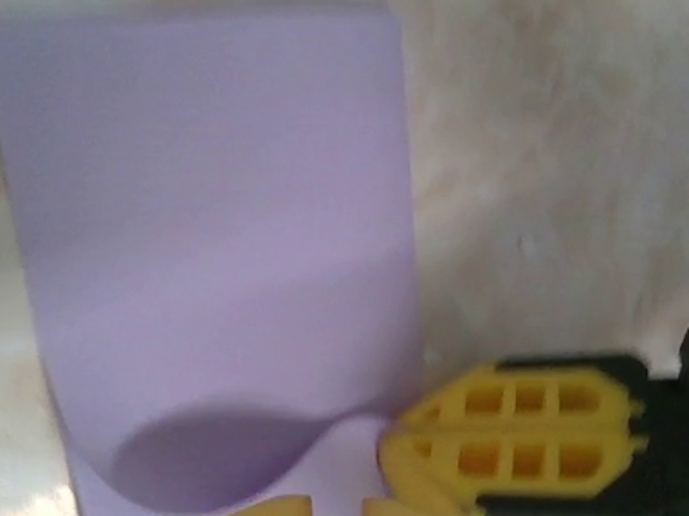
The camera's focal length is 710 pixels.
Q1. Under 10 centimeters from the camera, pixel column 570, row 20? Return a boolean.
A1. False

Q2. Distance of pixel column 439, row 294 from camera < 9.3 centimeters? Return a boolean.
A2. False

Q3. Report the depth value at pixel column 354, row 397.
A3. 18.7 centimeters.

Q4. Give the 3D distance separating pixel column 514, row 441 and pixel column 439, row 294.
A4. 4.9 centimeters.

Q5. Could you tell me how far apart pixel column 354, row 397 and pixel column 107, row 130 really are?
A5. 9.3 centimeters.

Q6. Depth to pixel column 514, row 441, please.
A6. 17.0 centimeters.

Q7. How far does pixel column 116, row 262 lie from the point of view of this shot?
A7. 14.2 centimeters.

Q8. how far apart pixel column 116, row 262 and pixel column 145, row 134
A8. 2.7 centimeters.

